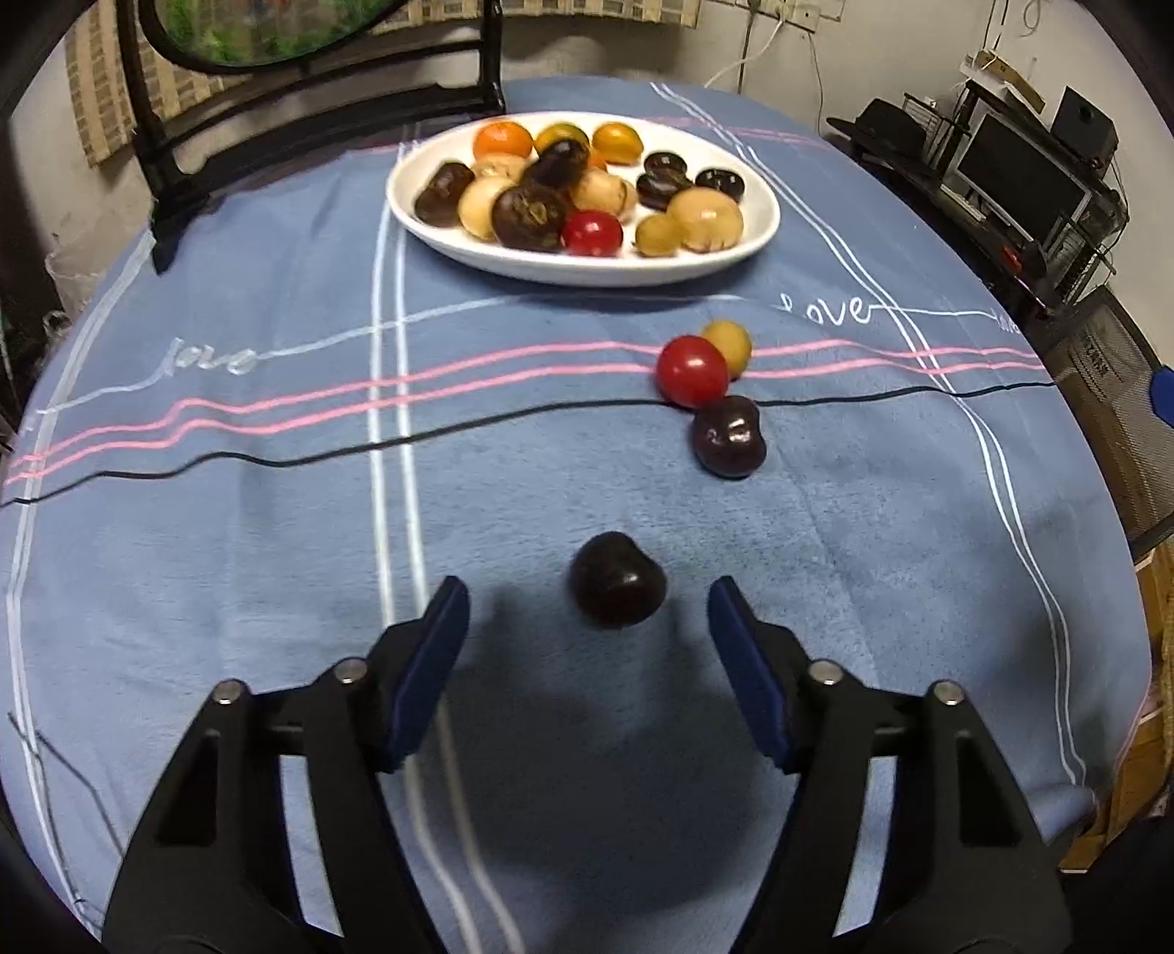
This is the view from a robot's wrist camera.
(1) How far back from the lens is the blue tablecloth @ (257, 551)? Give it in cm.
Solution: 14.0cm
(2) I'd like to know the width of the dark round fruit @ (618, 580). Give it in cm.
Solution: 3.1cm
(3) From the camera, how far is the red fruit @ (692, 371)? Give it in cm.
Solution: 17.8cm
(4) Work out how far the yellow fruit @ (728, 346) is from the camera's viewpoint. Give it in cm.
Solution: 19.1cm
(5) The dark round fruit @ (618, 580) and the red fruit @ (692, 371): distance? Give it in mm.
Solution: 91mm
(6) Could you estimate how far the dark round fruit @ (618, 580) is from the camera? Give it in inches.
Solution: 5.3in
